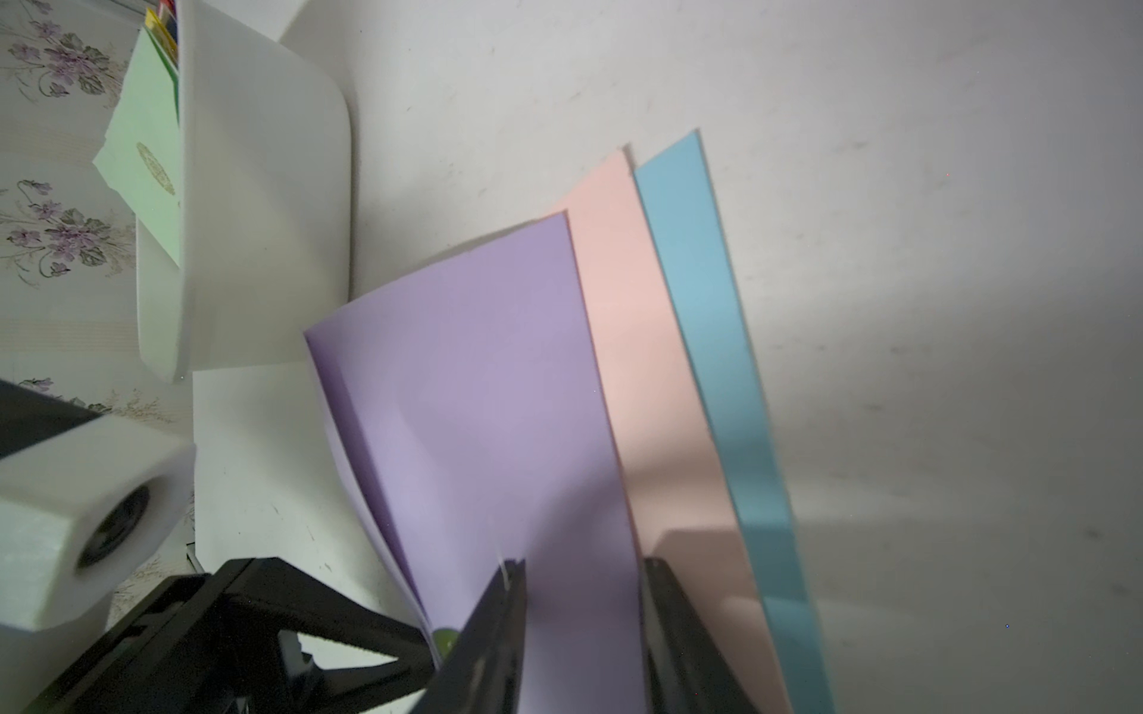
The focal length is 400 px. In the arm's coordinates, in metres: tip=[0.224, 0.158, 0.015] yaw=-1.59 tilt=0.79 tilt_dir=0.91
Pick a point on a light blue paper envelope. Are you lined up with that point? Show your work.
Light blue paper envelope: at (698, 310)
Where the gripper would land if lowered straight down: (602, 564)
Gap right in the image: about 0.023 m
Gap up in the image: about 0.060 m
Image right, in the arm's axes = (cos(yaw), sin(yaw)) = (cos(-1.59), sin(-1.59)) = (-0.019, -1.000)
Image up, in the arm's axes = (-sin(yaw), cos(yaw)) = (1.000, -0.019)
Move = gap right * image right + gap up * image up = 0.023 * (-0.019, -1.000) + 0.060 * (1.000, -0.019) = (0.060, -0.024) m
Target = tip + move = (0.224, 0.158) + (0.060, -0.024) = (0.284, 0.134) m
Distance to move = sqrt(0.060^2 + (-0.024)^2) = 0.065 m
Lined up (within 0.02 m)? 0.065 >= 0.02, so no
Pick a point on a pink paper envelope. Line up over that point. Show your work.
Pink paper envelope: at (618, 310)
Where the gripper would land if lowered straight down: (602, 564)
Gap right in the image: about 0.003 m
Gap up in the image: about 0.061 m
Image right, in the arm's axes = (cos(yaw), sin(yaw)) = (cos(-1.59), sin(-1.59)) = (-0.019, -1.000)
Image up, in the arm's axes = (-sin(yaw), cos(yaw)) = (1.000, -0.019)
Move = gap right * image right + gap up * image up = 0.003 * (-0.019, -1.000) + 0.061 * (1.000, -0.019) = (0.061, -0.004) m
Target = tip + move = (0.224, 0.158) + (0.061, -0.004) = (0.285, 0.154) m
Distance to move = sqrt(0.061^2 + (-0.004)^2) = 0.061 m
Lined up already (within 0.02 m)? 0.061 >= 0.02, so no
